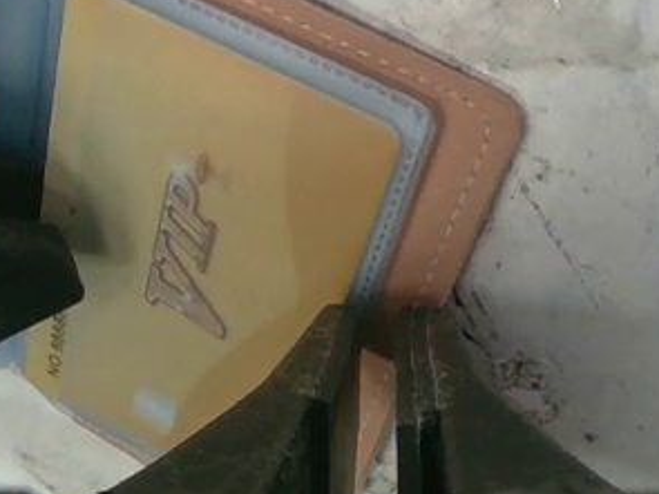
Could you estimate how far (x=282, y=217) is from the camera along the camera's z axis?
14.9 centimetres

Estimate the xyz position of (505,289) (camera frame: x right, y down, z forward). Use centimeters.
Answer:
(2.7, 0.6, 14.4)

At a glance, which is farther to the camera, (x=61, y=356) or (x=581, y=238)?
(x=61, y=356)

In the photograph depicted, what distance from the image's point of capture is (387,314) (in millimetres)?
150

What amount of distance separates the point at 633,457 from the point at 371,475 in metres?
0.05

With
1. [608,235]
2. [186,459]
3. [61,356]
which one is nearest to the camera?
[186,459]

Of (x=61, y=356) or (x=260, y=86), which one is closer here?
(x=260, y=86)

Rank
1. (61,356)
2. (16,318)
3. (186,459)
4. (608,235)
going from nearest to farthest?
(186,459) < (608,235) < (16,318) < (61,356)

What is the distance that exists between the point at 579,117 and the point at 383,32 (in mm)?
30

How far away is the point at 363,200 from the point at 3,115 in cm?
6.2

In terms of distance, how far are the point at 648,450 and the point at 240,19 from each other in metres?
0.09

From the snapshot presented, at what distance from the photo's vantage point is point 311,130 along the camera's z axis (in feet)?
0.46

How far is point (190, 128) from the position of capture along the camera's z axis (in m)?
0.15

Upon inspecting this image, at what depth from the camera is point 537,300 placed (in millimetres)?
142

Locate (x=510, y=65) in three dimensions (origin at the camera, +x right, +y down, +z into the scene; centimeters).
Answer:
(2.4, -2.4, 12.7)

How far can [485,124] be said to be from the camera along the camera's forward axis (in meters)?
0.13

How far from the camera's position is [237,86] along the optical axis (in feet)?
0.47

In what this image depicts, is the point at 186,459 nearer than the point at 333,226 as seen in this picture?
Yes

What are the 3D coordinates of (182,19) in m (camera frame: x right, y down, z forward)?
(-0.021, -0.033, 0.143)

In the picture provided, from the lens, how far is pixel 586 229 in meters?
0.13

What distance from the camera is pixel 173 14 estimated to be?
0.14 m
